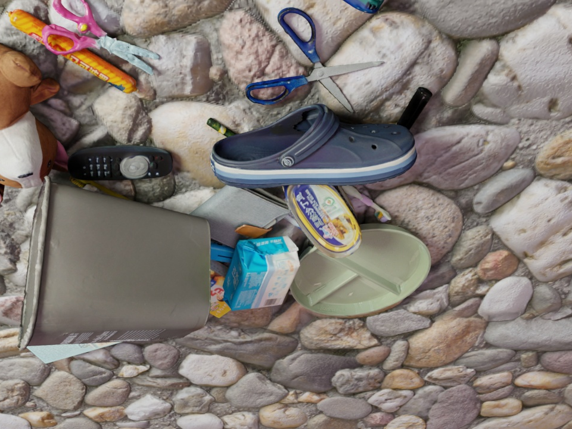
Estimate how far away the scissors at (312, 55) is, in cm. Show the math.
Edge pixels: (284, 8), (378, 66)
True size across the view ≈ 13.3 cm
Size in pixels = √((378 - 284)² + (66 - 8)²) = 110 px
Focal length ≈ 550 px
Depth = focal length × true size / size in pixels = 550 × 13.3 / 110 = 66.5 cm
